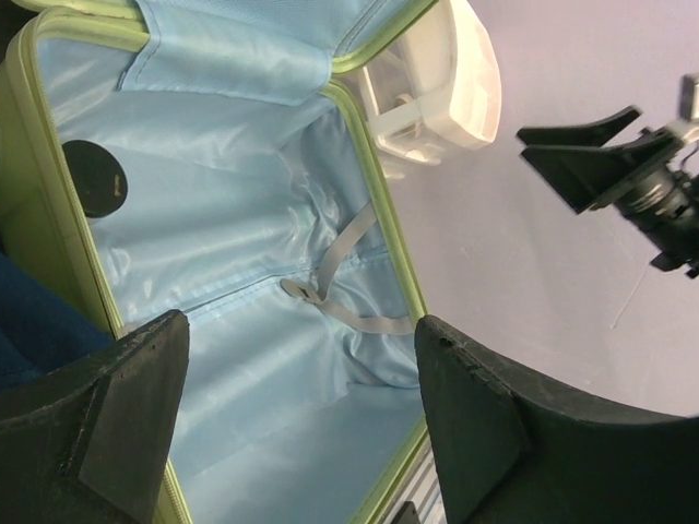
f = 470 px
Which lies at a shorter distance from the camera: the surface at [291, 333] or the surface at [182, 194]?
The surface at [182, 194].
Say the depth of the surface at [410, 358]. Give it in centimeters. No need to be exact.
61 cm.
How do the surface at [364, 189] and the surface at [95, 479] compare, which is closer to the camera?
The surface at [95, 479].
